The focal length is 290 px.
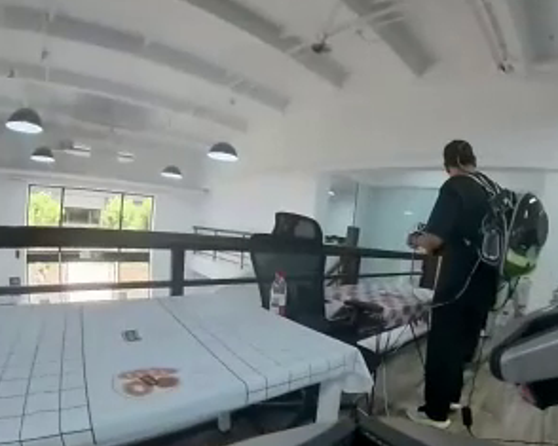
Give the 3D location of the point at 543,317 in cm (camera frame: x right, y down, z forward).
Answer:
(22.9, 7.5, 17.4)

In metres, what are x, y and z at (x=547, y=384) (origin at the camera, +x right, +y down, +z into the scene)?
(0.223, 0.130, 0.149)

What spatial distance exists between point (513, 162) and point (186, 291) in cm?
346.4

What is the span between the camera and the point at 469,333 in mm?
1272

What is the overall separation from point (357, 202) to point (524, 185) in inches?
107.87

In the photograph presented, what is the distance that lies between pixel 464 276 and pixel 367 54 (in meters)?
3.606

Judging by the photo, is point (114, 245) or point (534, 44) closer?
point (114, 245)

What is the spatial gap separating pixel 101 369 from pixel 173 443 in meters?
1.013

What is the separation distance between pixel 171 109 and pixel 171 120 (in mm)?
683

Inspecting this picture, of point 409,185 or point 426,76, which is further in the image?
point 409,185

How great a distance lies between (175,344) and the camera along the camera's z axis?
2.448 ft

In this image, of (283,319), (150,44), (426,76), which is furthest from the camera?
(150,44)

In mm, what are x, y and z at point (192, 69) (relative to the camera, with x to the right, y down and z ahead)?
(-1426, -2458, 4564)

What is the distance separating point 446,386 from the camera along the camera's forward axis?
128.3 centimetres

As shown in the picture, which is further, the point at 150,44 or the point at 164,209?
the point at 164,209

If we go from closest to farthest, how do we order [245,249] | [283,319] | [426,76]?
[283,319], [245,249], [426,76]

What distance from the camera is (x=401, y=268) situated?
9.664ft

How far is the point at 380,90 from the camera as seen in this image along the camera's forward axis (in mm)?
4185

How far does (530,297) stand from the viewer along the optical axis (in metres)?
2.238

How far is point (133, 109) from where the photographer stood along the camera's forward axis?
18.689 feet

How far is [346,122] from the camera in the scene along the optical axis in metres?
4.582

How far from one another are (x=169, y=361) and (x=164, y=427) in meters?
0.209

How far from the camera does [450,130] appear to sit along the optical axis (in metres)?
3.279
